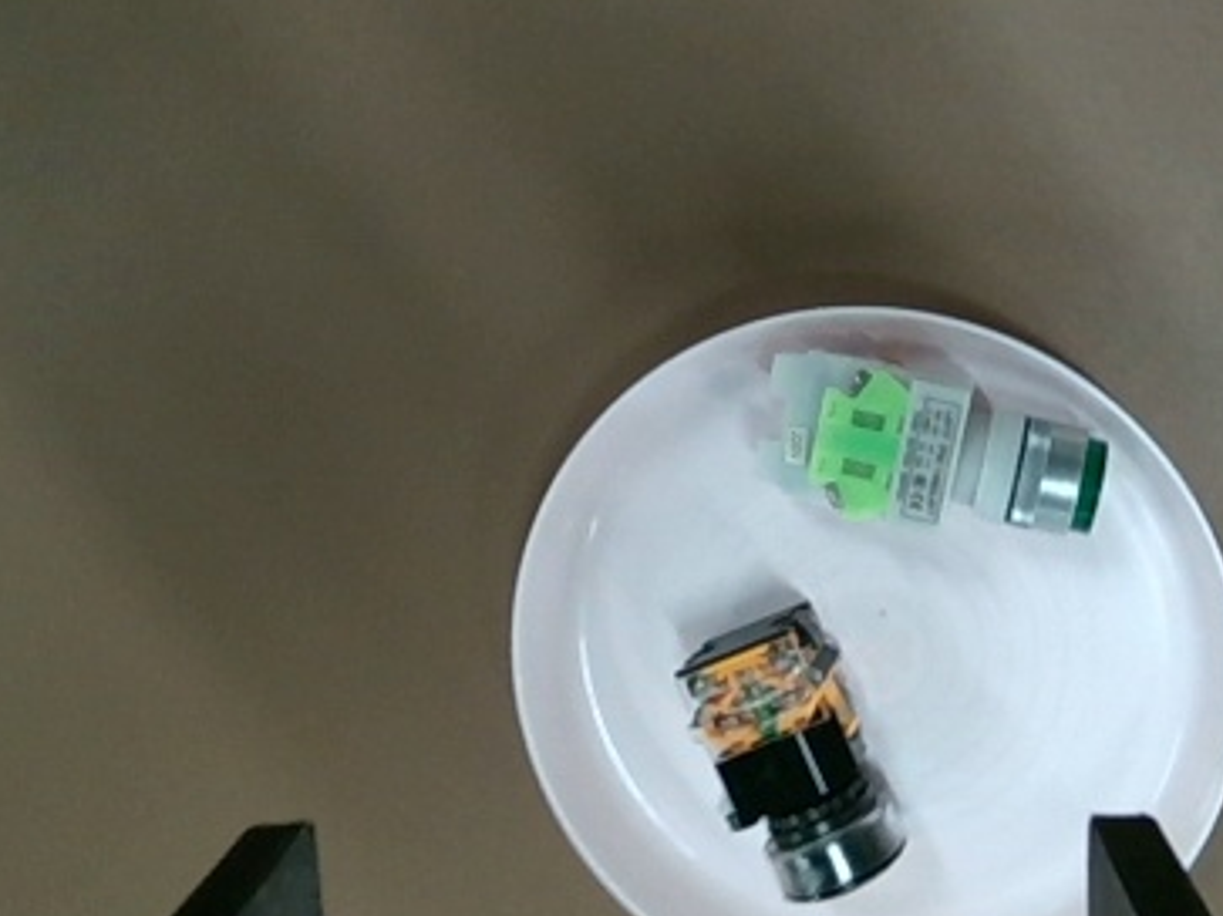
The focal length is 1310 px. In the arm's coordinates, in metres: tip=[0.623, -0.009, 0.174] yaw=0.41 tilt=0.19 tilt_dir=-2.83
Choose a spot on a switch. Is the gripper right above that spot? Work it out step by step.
Switch: pixel (790, 739)
Where the gripper would land: (870, 528)
Error right in the picture ≈ -0.016 m
Error up in the picture ≈ -0.047 m
Picture right, in the arm's axes = (cos(yaw), sin(yaw)) = (cos(0.41), sin(0.41)) = (0.917, 0.399)
Picture up, in the arm's axes = (-sin(yaw), cos(yaw)) = (-0.399, 0.917)
Move = error right × picture right + error up × picture up = -0.016 × (0.917, 0.399) + (-0.047) × (-0.399, 0.917) = (0.004, -0.049) m
Target = tip + move = (0.623, -0.009) + (0.004, -0.049) = (0.627, -0.058) m
Distance to move = √(0.004² + (-0.049)²) = 0.049 m
Lined up (within 0.02 m)? 0.049 ≥ 0.02, so no
